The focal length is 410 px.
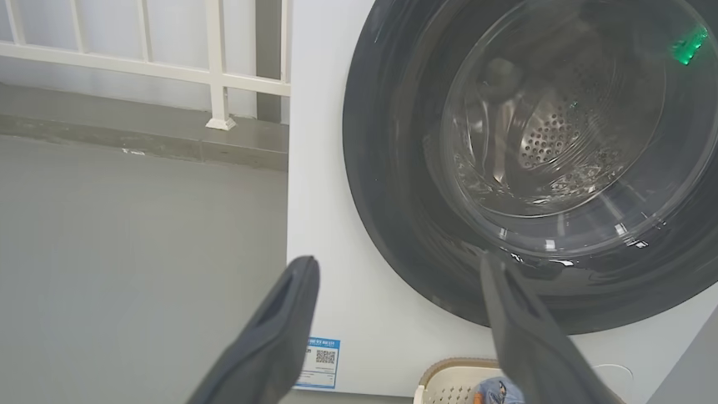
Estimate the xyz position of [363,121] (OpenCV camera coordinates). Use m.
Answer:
(0.004, -0.072, 0.372)

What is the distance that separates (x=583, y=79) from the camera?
0.409 m

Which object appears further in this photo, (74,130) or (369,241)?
(74,130)

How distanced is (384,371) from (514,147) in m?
0.356

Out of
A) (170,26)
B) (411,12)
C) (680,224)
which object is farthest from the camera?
(170,26)

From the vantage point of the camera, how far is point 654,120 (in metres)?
0.418

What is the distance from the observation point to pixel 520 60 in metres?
0.401

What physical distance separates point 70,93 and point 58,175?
1.091 ft

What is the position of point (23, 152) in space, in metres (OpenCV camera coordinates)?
(-0.905, -0.135, 1.201)

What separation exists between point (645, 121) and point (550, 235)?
0.170 metres

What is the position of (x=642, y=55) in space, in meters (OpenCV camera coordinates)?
(0.285, -0.148, 0.381)

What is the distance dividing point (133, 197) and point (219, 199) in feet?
0.651

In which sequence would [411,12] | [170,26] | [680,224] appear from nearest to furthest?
1. [411,12]
2. [680,224]
3. [170,26]

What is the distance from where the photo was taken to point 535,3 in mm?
357

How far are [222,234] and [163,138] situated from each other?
1.374 ft

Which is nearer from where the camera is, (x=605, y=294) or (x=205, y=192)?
(x=605, y=294)

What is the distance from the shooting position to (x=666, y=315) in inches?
20.31

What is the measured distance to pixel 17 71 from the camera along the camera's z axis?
1.258 meters

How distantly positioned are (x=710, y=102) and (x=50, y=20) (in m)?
1.417

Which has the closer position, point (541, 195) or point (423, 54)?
point (423, 54)

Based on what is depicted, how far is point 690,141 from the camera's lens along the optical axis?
0.406m

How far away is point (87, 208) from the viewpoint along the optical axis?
3.283 feet

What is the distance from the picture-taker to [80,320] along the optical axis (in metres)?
0.719
